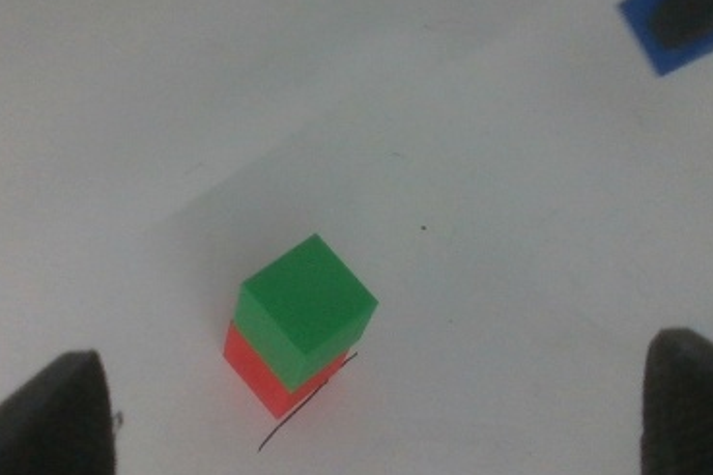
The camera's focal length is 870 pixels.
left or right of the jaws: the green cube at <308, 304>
left
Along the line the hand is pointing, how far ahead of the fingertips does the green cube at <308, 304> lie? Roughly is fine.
29 cm
